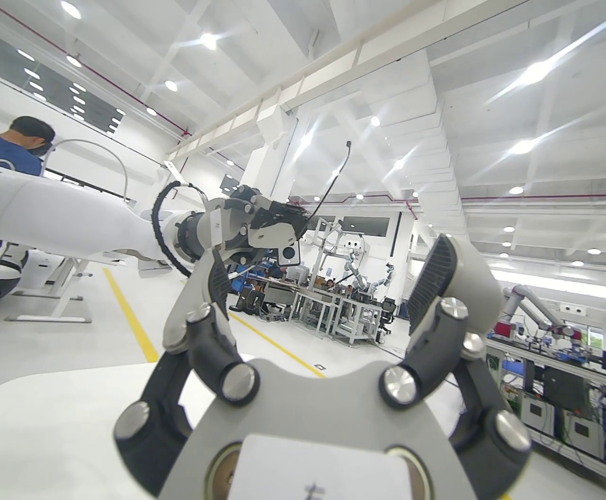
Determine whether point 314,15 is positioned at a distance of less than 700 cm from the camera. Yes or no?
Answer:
yes
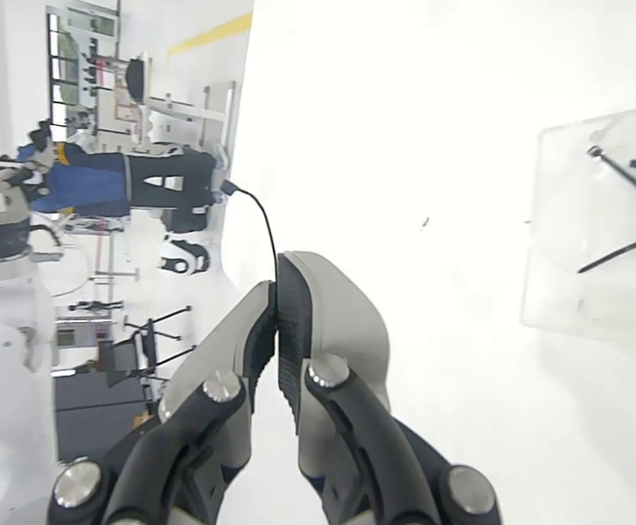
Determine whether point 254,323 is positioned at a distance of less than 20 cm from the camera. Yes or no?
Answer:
yes
